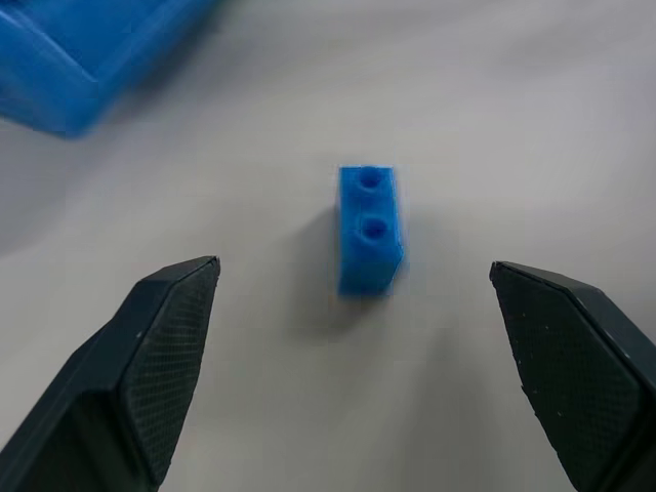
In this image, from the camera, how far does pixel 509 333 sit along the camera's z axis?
0.291ft

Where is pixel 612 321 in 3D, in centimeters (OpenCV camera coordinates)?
(4.7, 1.2, 6.5)

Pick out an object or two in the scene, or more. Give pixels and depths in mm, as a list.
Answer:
- block (368, 228): 103 mm

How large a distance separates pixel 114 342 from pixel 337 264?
7.1cm

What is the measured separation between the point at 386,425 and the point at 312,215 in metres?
0.066

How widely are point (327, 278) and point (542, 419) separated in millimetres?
65

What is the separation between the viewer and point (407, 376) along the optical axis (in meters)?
0.102

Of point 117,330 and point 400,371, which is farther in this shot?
point 400,371

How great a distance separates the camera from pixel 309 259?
12.3 cm

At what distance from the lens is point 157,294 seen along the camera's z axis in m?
0.070

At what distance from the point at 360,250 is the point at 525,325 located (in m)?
0.040

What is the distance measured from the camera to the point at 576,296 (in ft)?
0.230

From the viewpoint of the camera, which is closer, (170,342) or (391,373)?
(170,342)

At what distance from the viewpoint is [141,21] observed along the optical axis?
0.132 metres

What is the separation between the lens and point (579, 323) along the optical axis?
67 millimetres

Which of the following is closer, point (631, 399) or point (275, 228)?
point (631, 399)

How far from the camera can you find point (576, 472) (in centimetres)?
6.6

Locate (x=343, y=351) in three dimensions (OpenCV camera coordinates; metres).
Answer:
(0.004, 0.028, 0.108)
